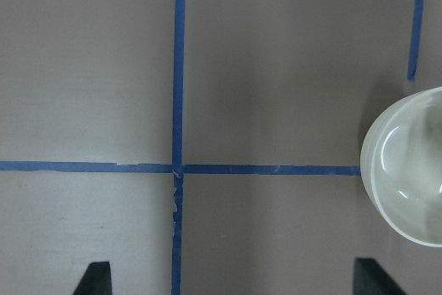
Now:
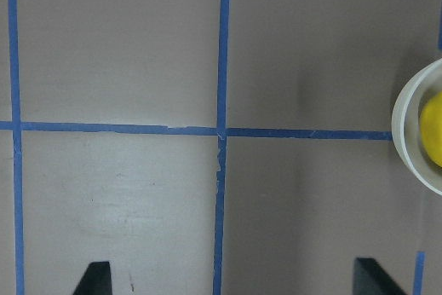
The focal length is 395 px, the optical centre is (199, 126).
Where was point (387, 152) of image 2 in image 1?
[355, 188]
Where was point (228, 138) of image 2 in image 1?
[185, 175]
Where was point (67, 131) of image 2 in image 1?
out of view
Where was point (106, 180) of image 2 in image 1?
[47, 224]
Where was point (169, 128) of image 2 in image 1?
[118, 165]
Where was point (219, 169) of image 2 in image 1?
[175, 209]
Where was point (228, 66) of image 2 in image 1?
[184, 97]
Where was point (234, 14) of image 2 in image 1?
[190, 39]
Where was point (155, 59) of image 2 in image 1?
[101, 88]
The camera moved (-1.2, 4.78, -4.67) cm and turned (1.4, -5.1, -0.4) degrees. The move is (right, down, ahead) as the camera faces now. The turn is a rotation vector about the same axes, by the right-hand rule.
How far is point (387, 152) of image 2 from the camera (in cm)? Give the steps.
Same point in image 1: (355, 188)
Lens distortion: small
Corrected for the turn = (355, 188) rotated by (-1.4, 5.1, 0.4) degrees = (398, 202)
Shift in y = 202 - 152 = 50 px
Pixels from centre = 202 - 126 = 76 px
Depth = (focal length * move down - pixels from centre * move ahead) / shift = (395 * 4.78 - 76 * (-4.67)) / 50 = (1888.1 - (-354.92)) / 50 = 2243.02 / 50 = 44.9 cm
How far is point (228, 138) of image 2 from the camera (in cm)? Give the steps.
Same point in image 1: (185, 175)
Lens distortion: small
Corrected for the turn = (185, 175) rotated by (-1.4, 5.1, 0.4) degrees = (220, 185)
Shift in y = 185 - 138 = 47 px
Pixels from centre = 185 - 126 = 59 px
Depth = (focal length * move down - pixels from centre * move ahead) / shift = (395 * 4.78 - 59 * (-4.67)) / 47 = (1888.1 - (-275.53)) / 47 = 2163.63 / 47 = 46.0 cm
